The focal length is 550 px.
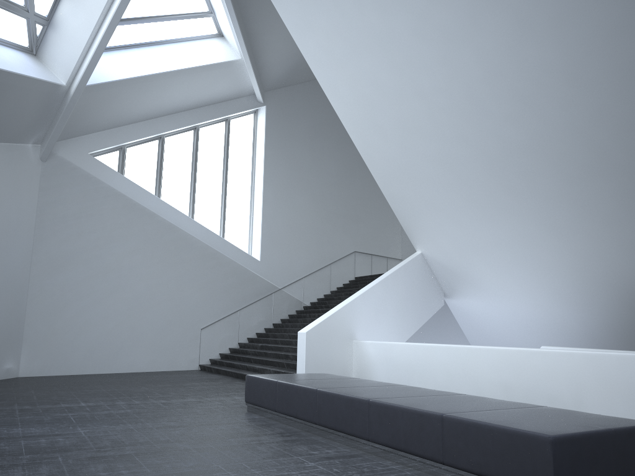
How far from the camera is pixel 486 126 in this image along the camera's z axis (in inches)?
399

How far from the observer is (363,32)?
10.6 meters

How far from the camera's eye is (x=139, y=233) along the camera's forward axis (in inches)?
645

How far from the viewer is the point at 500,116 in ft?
31.8

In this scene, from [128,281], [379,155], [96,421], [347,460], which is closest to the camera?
[347,460]

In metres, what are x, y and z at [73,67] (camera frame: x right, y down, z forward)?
(-5.73, -3.99, 12.90)

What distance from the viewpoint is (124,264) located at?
16.0m

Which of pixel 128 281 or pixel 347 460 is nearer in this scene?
pixel 347 460

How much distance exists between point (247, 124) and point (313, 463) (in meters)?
16.7

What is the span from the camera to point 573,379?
8024 mm

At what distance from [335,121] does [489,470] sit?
66.0ft

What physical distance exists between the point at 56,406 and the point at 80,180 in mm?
8072

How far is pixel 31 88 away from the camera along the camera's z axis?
12.2 m

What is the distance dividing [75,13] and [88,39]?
61 centimetres

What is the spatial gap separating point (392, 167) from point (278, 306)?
8184 millimetres

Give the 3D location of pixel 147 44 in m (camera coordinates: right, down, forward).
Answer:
(-4.84, -5.49, 15.64)

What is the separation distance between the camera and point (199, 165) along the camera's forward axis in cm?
1891

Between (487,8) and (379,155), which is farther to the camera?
(379,155)

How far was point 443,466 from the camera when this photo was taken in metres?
4.94

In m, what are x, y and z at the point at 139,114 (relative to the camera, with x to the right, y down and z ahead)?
(-5.32, -3.69, 16.39)

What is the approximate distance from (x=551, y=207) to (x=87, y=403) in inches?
361

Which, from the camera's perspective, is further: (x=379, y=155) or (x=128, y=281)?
(x=128, y=281)

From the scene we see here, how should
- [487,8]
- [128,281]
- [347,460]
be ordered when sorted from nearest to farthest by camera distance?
[347,460] < [487,8] < [128,281]
